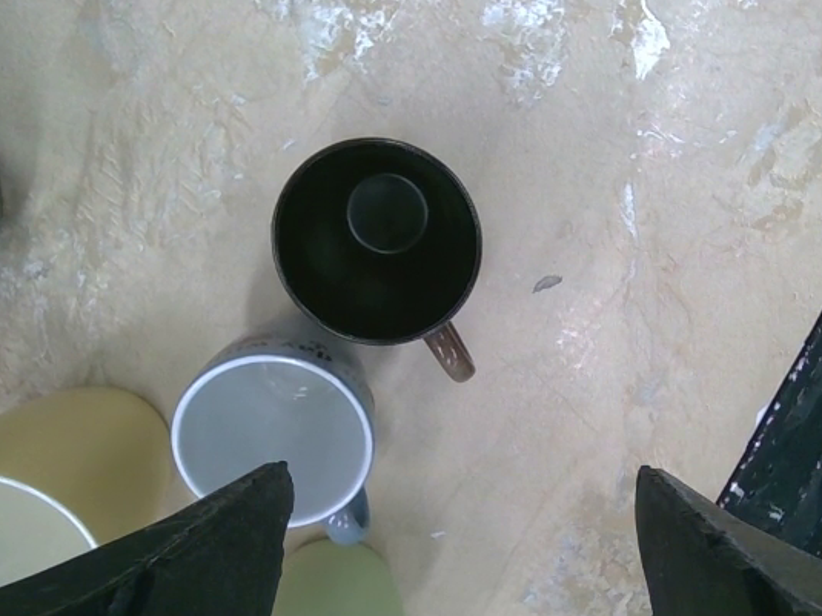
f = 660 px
If this photo were printed on thin paper and viewed from the printed side, on which side would the yellow mug located at (46, 484) be: left or right? Answer: Left.
Suppose the image were accidentally flipped top-to-bottom. On which side of centre would the yellow mug located at (46, 484) then be, right or left? Answer: Left.
